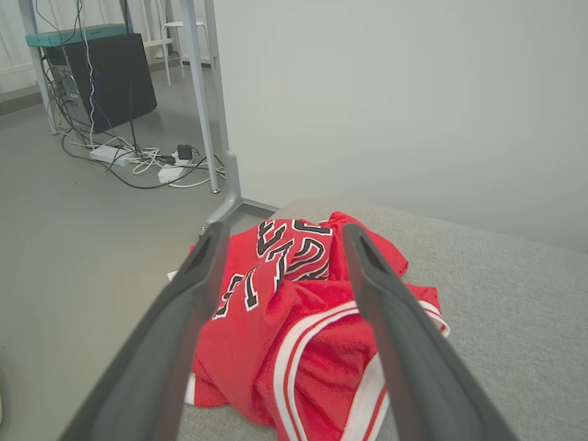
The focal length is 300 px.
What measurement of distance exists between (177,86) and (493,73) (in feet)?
8.782

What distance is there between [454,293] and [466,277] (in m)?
0.034

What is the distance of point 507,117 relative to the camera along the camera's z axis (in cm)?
56.4

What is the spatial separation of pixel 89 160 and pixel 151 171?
0.388 m

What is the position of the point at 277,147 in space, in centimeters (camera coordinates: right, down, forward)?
(-4.8, -20.9, 84.7)

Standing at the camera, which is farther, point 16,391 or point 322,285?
point 16,391

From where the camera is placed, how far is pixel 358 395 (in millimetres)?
201

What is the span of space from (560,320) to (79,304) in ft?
3.291

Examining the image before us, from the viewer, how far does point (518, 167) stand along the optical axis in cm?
60.5

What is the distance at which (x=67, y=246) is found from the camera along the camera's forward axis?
99.0cm

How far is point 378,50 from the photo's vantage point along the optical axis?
1.962 ft

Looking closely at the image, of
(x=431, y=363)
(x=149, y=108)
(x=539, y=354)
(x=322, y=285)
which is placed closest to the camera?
(x=431, y=363)

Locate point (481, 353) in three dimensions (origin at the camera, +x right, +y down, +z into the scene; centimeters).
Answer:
(17.0, 12.1, 26.9)

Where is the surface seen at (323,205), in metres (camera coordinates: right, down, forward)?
(0.048, -0.025, 0.499)

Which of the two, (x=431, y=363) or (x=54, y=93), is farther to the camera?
(x=54, y=93)

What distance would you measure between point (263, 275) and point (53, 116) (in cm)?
218.5

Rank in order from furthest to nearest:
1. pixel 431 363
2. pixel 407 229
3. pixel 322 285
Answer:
pixel 407 229 > pixel 322 285 > pixel 431 363

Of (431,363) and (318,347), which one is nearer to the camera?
(431,363)

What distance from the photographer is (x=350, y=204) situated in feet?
1.632

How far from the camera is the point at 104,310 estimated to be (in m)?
0.791

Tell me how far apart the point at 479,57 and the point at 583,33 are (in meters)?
0.154

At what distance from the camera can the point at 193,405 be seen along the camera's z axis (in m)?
0.254

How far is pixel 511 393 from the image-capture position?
240mm
